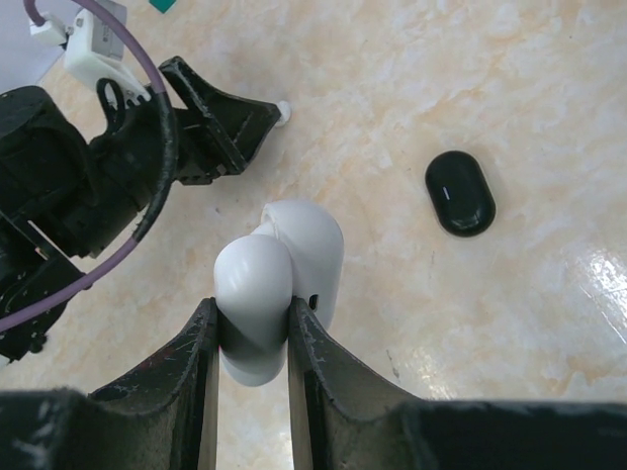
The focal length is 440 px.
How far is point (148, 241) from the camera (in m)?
0.508
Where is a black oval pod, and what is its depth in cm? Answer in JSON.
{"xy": [460, 196], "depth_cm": 31.5}
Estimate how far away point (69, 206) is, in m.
0.304
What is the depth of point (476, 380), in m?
0.312
